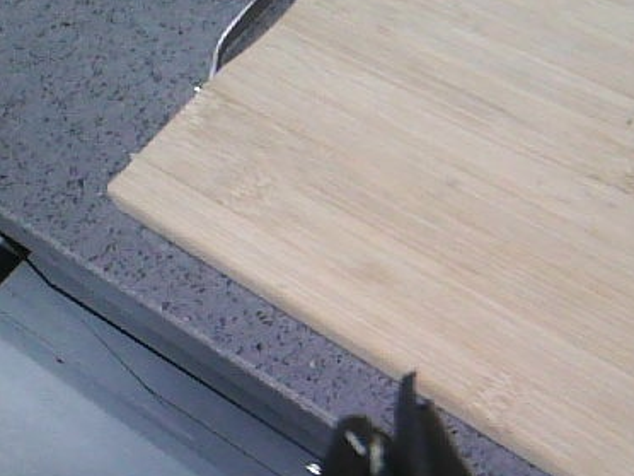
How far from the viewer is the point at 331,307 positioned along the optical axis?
1.050ft

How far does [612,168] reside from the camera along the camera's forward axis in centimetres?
33.1

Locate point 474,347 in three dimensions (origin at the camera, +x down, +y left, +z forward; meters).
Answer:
(0.040, -0.057, 0.302)

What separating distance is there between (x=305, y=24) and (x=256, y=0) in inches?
1.57

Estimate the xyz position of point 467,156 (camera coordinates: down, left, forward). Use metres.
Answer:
(-0.034, -0.062, 0.344)

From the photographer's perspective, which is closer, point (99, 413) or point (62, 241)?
point (62, 241)

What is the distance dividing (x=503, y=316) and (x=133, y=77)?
0.22 metres

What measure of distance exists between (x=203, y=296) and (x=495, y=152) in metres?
0.13

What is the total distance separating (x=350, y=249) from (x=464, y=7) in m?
0.14

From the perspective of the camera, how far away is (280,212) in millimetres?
345

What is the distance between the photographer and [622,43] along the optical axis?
36.2 cm

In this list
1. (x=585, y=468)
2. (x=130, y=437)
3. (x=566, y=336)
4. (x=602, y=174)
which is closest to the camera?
(x=585, y=468)

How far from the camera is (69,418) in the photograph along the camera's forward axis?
1.24 metres

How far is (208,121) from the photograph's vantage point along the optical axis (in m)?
0.37

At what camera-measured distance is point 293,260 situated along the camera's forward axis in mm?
332

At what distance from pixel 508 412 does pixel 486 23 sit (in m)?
0.18

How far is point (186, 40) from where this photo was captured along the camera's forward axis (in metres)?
0.42

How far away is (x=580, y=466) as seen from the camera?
0.27 m

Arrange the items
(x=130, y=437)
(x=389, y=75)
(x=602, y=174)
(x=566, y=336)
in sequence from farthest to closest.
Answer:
(x=130, y=437) > (x=389, y=75) > (x=602, y=174) > (x=566, y=336)

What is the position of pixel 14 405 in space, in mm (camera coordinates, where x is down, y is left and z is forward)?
(244, 440, 1265)

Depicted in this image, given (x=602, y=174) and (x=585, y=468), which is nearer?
(x=585, y=468)
